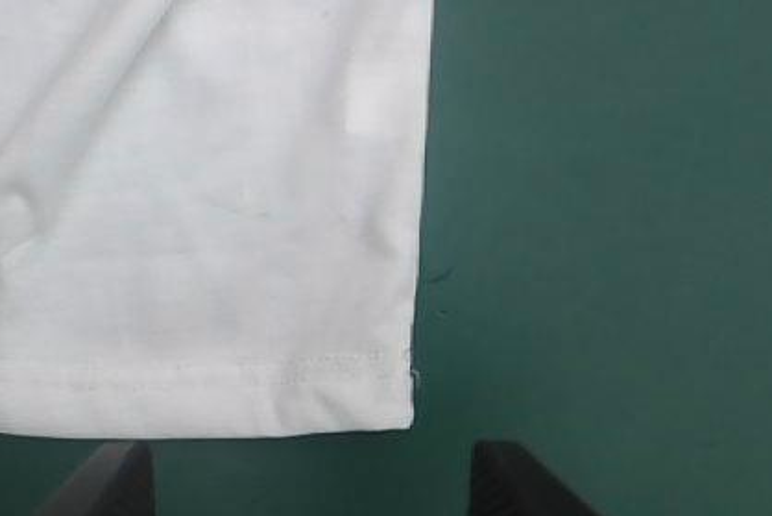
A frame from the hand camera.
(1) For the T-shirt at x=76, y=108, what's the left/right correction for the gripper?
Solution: 6.5 cm to the left, more or less.
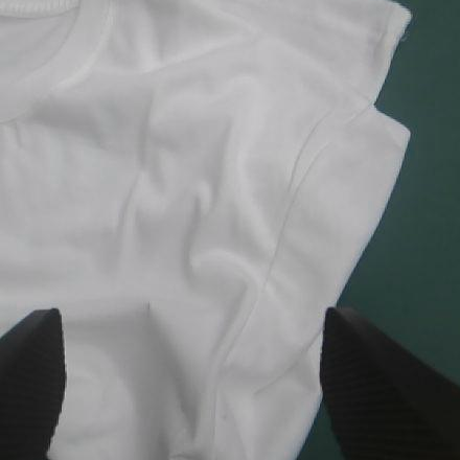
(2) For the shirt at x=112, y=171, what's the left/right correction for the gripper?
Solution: 4.4 cm to the left, more or less.
